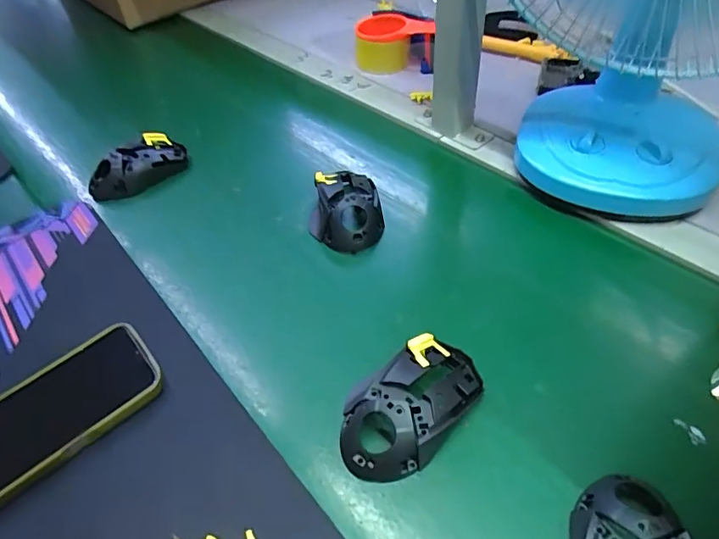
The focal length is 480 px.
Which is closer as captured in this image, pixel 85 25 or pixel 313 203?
pixel 313 203

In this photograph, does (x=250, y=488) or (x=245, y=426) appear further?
(x=245, y=426)

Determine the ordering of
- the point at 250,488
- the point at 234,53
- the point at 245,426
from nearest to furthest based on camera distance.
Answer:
the point at 250,488 → the point at 245,426 → the point at 234,53

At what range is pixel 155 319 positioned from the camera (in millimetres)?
417

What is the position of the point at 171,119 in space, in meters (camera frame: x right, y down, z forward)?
(-0.407, -0.326, 1.045)

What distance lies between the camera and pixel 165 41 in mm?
907

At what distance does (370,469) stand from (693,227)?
0.390m

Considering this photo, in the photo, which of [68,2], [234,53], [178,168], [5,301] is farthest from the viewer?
[68,2]

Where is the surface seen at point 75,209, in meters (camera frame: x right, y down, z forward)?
(-0.311, -0.065, 0.528)

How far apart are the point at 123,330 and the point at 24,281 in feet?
0.482

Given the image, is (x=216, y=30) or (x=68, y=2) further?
(x=68, y=2)

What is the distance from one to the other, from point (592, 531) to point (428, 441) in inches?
4.09

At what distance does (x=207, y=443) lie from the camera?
33.7 centimetres

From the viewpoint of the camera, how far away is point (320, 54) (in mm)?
773

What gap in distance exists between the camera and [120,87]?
112.5 cm

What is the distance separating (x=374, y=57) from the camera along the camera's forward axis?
70.5cm

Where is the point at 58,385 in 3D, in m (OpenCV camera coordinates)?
(-0.231, 0.089, 0.370)

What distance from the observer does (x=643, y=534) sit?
0.866 ft

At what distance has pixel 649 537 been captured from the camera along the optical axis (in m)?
0.262

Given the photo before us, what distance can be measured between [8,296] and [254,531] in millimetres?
334

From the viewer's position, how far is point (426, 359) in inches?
14.11

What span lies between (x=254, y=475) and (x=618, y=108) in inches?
19.63

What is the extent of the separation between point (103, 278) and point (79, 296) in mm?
29
